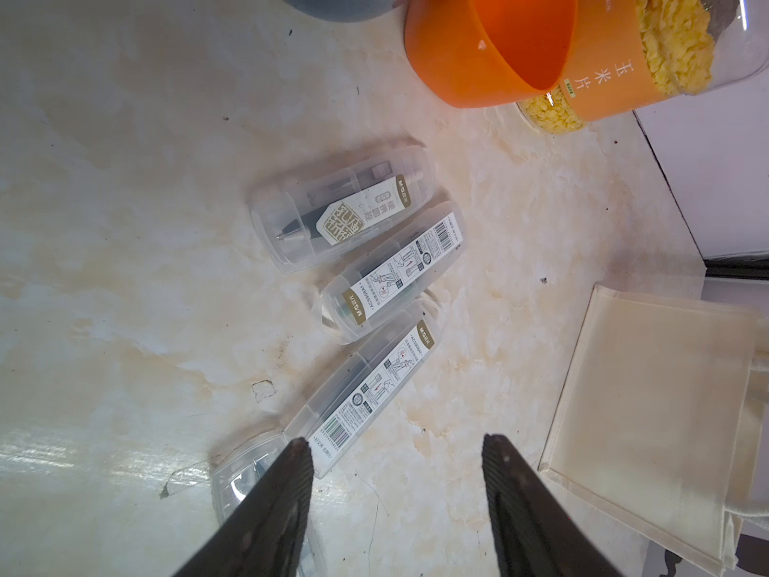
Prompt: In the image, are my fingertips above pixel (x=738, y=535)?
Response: Yes.

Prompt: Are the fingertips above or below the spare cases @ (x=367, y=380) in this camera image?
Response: Below.

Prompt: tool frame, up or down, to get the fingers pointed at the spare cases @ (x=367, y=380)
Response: Down.

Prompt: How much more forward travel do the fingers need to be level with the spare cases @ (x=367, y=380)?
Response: 10.3 centimeters.

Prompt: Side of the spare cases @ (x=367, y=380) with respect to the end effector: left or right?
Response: Left.

